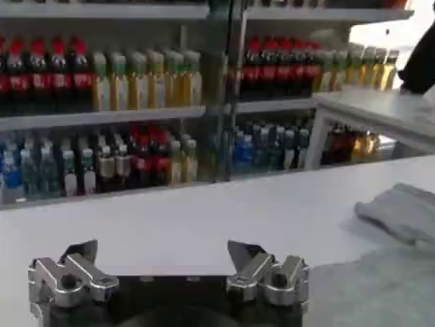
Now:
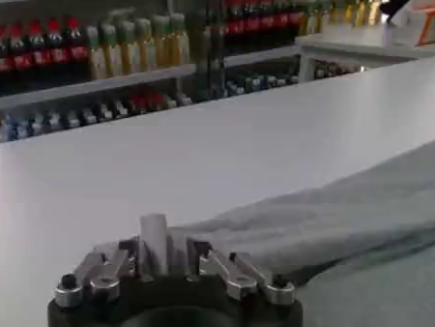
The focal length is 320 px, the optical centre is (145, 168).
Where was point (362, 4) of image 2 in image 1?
[376, 65]
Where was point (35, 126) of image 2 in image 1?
[23, 154]
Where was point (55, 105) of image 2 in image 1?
[48, 131]
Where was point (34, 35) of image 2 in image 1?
[35, 55]
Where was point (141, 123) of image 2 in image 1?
[165, 204]
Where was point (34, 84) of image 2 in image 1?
[28, 109]
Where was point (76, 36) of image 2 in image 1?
[82, 62]
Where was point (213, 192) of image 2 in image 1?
out of view
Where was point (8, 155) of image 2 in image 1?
out of view
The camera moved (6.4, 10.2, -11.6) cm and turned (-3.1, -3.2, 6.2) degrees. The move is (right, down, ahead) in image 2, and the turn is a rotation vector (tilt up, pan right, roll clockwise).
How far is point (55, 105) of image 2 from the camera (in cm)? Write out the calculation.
Match in image 1: (48, 131)
Lens distortion: small
With the camera's turn undone = (48, 131) rotated by (3.1, 3.2, -6.2) degrees = (62, 124)
Disparity in y = 124 - 105 = 19 px
Pixels from centre = 124 - 168 = -44 px
Depth = (focal length * move down - pixels from centre * move ahead) / disparity = (320 * 10.2 - (-44) * (-11.6)) / 19 = (3264 - 510.4) / 19 = 2753.6 / 19 = 144.9 cm
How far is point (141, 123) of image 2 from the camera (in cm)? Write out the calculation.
Match in image 1: (165, 204)
Lens distortion: small
With the camera's turn undone = (165, 204) rotated by (3.1, 3.2, -6.2) degrees = (186, 183)
Disparity in y = 183 - 123 = 60 px
Pixels from centre = 183 - 168 = 15 px
Depth = (focal length * move down - pixels from centre * move ahead) / disparity = (320 * 10.2 - 15 * (-11.6)) / 60 = (3264 - (-174)) / 60 = 3438 / 60 = 57.3 cm
